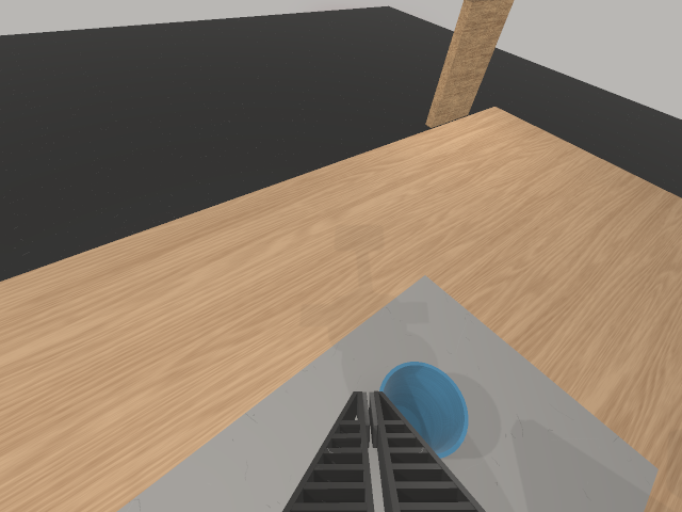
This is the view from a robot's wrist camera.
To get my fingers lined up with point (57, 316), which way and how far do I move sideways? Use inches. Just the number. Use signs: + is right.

-12.6

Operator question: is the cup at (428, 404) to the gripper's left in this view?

No.

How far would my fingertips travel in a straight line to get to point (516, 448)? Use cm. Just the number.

27.5

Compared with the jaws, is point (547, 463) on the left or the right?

right

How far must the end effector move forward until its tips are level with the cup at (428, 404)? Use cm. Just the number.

13.6

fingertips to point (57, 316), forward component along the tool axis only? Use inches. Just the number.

8.4

